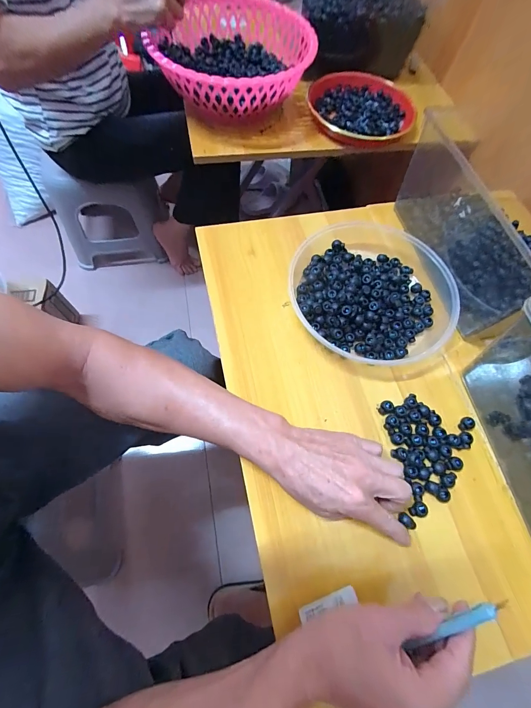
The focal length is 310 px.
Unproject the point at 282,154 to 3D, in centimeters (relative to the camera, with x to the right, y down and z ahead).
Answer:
(3.2, -38.1, 59.6)

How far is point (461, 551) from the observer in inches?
13.02

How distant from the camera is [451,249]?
48.7cm

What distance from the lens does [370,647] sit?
22.2cm

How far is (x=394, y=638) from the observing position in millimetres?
224

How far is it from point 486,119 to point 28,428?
1.171 meters

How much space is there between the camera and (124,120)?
27.69 inches

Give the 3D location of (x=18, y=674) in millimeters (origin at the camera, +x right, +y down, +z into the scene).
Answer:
(-269, 349, 340)

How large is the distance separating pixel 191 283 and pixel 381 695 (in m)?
1.024

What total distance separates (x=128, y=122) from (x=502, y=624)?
1039 mm

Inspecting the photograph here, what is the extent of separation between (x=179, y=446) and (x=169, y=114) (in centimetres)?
76.7

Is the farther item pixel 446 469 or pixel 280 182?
pixel 280 182

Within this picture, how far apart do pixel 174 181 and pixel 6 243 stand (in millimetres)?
709

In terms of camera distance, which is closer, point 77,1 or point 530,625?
point 530,625

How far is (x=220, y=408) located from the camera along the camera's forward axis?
31.9cm

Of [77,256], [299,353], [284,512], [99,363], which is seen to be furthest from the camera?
[77,256]

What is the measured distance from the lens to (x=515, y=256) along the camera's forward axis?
46.3 centimetres

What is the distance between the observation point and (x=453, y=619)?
0.784ft

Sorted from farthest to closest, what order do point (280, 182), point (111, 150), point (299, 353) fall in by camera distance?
point (280, 182) → point (111, 150) → point (299, 353)

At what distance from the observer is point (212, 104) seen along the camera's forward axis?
0.540m

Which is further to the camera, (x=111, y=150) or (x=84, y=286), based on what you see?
(x=84, y=286)

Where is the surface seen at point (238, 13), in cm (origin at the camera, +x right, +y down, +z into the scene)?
(-6.0, -77.3, 71.0)

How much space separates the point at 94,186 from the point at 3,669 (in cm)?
94.9
